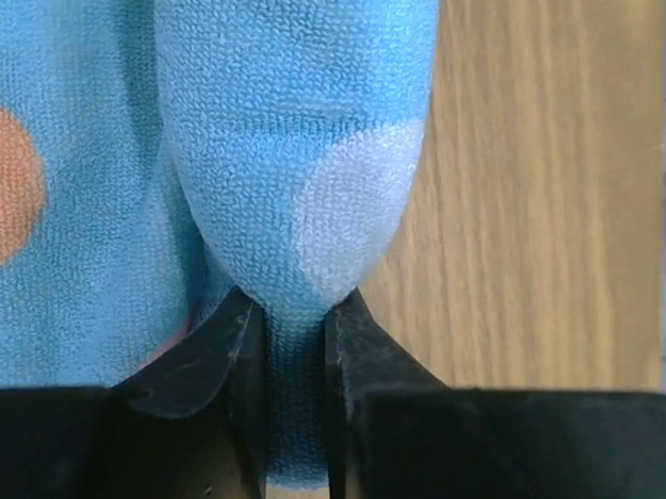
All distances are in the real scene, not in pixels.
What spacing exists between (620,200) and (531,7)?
0.076 meters

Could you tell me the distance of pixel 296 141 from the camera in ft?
0.343

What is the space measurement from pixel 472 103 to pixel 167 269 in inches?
4.05

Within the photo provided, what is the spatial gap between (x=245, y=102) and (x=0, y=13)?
2.64 inches

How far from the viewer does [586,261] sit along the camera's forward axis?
202 millimetres

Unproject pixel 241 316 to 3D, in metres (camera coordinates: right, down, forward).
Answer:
(-0.018, 0.013, 0.109)

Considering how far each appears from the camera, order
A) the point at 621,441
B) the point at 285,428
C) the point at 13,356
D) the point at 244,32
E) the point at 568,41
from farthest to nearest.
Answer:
1. the point at 568,41
2. the point at 13,356
3. the point at 285,428
4. the point at 244,32
5. the point at 621,441

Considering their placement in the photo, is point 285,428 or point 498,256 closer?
point 285,428

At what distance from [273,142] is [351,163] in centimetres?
1.5

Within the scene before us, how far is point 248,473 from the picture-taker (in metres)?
0.091

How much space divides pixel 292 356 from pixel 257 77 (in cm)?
5.5

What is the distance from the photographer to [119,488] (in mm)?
46

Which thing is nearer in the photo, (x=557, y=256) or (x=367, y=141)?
(x=367, y=141)

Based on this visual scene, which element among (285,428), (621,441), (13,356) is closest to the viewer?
(621,441)

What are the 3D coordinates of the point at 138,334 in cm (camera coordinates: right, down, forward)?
(-4.9, 2.1, 14.4)

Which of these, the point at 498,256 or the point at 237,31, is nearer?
the point at 237,31

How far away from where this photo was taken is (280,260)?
0.111m

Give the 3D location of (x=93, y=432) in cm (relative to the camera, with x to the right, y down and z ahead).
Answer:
(-1.7, 1.3, 4.0)

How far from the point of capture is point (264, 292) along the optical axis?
114 millimetres

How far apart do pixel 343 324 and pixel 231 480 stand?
0.037m

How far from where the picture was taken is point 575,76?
7.24 inches

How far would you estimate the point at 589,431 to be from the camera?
0.033 m

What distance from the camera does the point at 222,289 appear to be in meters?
0.136
